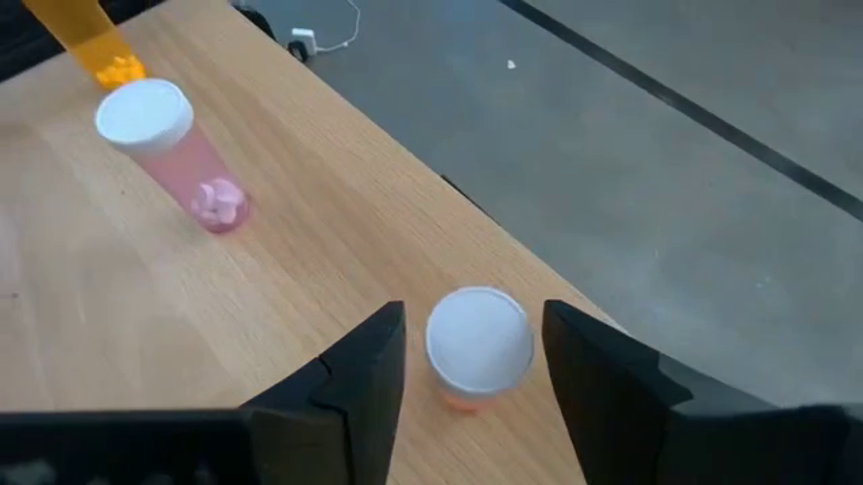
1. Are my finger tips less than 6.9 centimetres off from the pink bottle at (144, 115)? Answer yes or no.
No
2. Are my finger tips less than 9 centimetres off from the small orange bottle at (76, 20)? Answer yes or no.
No
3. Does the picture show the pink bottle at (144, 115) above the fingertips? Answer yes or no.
Yes
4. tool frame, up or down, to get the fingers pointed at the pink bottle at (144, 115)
Up
